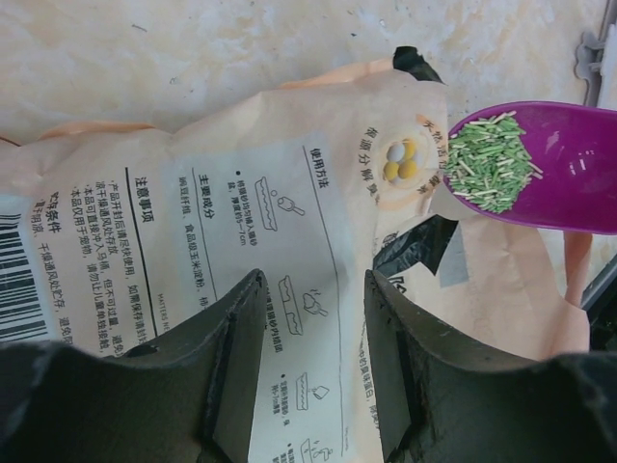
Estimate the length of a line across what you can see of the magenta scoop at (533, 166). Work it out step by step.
Actual size ≈ 5.8 cm
Endpoints: (533, 101), (533, 226)
Size in the image = 226 − 101 = 125 px
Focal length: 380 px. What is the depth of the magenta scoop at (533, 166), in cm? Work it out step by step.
Depth = focal length × actual size / size in the image = 380 × 5.8 / 125 = 17.6 cm
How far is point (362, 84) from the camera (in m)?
0.175
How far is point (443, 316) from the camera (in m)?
0.206
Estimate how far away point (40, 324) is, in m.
0.133
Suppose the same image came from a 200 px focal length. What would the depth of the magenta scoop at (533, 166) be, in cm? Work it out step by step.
Depth = focal length × actual size / size in the image = 200 × 5.8 / 125 = 9.3 cm
